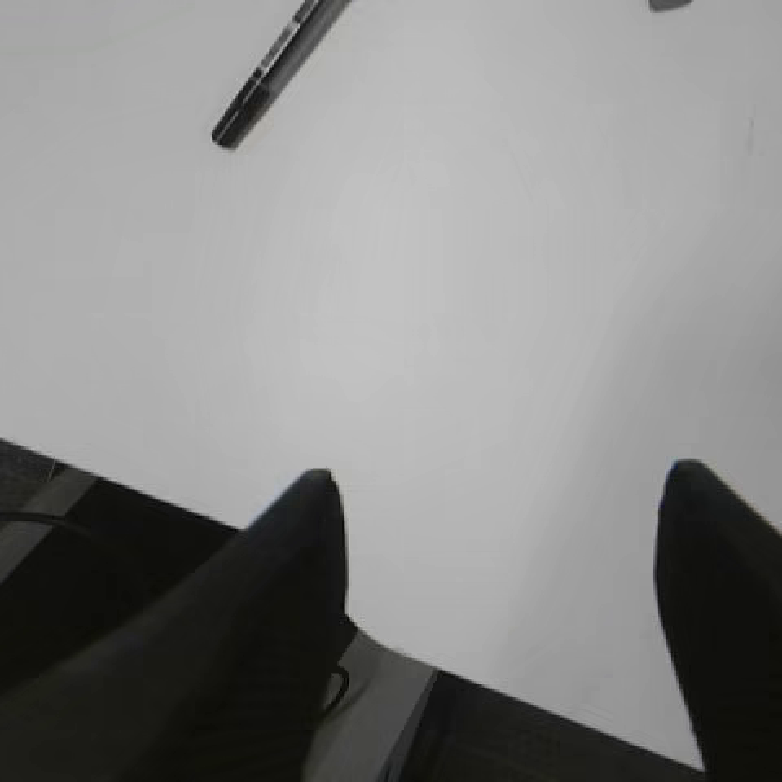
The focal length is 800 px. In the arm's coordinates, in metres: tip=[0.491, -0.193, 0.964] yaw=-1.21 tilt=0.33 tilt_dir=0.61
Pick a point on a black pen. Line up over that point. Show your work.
Black pen: pixel (285, 64)
Going straight down, the gripper lands at: (535, 377)
Gap right in the image ≈ -0.090 m
Gap up in the image ≈ 0.115 m
Image right, in the arm's axes = (cos(yaw), sin(yaw)) = (cos(-1.21), sin(-1.21)) = (0.353, -0.936)
Image up, in the arm's axes = (-sin(yaw), cos(yaw)) = (0.936, 0.353)
Move = gap right × image right + gap up × image up = -0.090 × (0.353, -0.936) + 0.115 × (0.936, 0.353) = (0.076, 0.125) m
Goal = tip + move = (0.491, -0.193) + (0.076, 0.125) = (0.567, -0.068) m
Length of the move = √(0.076² + 0.125²) = 0.146 m
Lined up before moving (within 0.02 m)? 0.146 ≥ 0.02, so no
